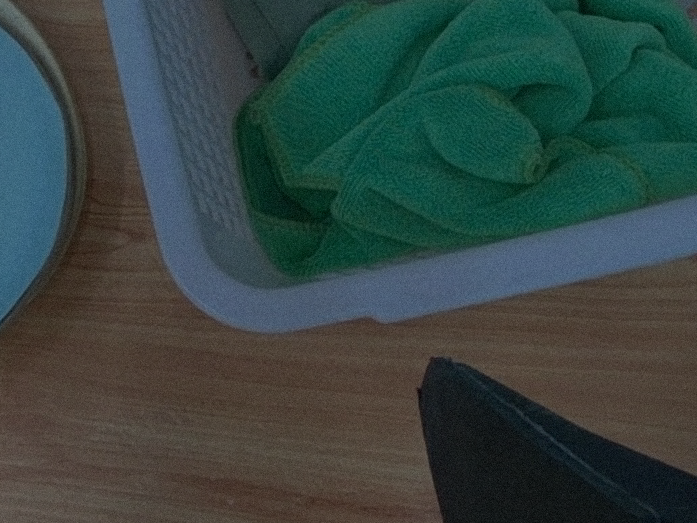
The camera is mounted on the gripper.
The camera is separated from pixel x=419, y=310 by 28.4 cm.
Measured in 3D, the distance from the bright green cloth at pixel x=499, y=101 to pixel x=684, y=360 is 15.1 cm.
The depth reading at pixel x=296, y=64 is 35.3 cm.
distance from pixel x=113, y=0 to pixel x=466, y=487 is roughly 23.4 cm
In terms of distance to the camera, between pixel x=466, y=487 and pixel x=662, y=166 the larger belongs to pixel x=662, y=166.
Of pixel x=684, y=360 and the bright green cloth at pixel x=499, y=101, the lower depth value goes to the bright green cloth at pixel x=499, y=101.
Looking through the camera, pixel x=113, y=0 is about 30.2 cm away.
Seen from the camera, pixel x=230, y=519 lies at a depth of 36.3 cm.
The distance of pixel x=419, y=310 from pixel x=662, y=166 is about 10.0 cm.
